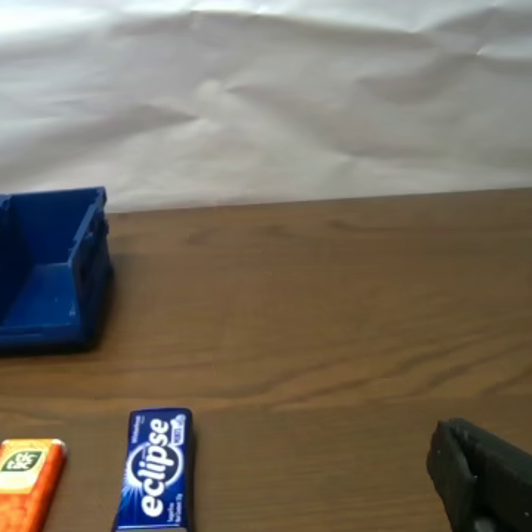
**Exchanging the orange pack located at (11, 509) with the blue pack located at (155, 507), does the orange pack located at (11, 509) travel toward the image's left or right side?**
Right

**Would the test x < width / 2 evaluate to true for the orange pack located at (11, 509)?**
Yes

